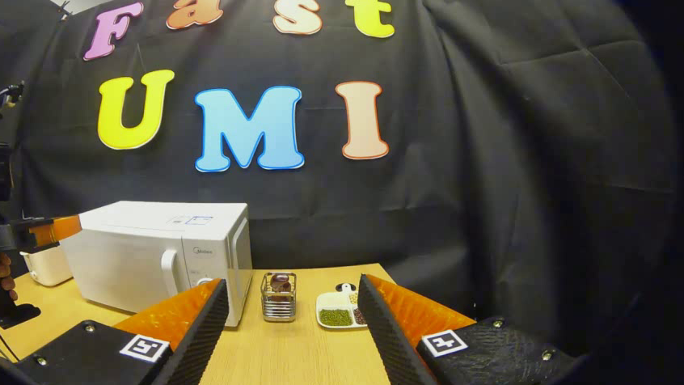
Q1. Say how far the point at (147, 255) is from the point at (361, 94). Use centimetres.
A1. 82.0 centimeters

Q2. How far does the camera sit from the point at (147, 255)? Use centimetres.
A2. 36.8 centimeters

Q3. What's the camera depth reading for the point at (473, 45)? Use centimetres.
A3. 68.9 centimeters

Q4. Looking at this photo, what's the depth of the point at (231, 102)? Use centimetres.
A4. 72.6 centimeters

Q5. Please determine how far apart the point at (166, 346) and the point at (306, 108) are. Use centimetres.
A5. 82.3 centimeters

Q6. depth from camera for the point at (361, 94)
Use centimetres.
A6. 83.3 centimeters

Q7. In terms of distance to the camera, which is greater: the point at (166, 346) or the point at (327, 132)?
A7. the point at (327, 132)

